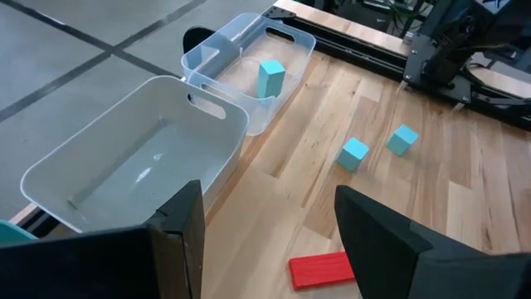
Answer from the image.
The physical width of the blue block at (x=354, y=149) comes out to 2.9 centimeters.
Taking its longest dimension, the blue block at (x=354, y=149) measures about 4.1 centimeters.
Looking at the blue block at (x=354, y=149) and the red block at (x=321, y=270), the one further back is the blue block.
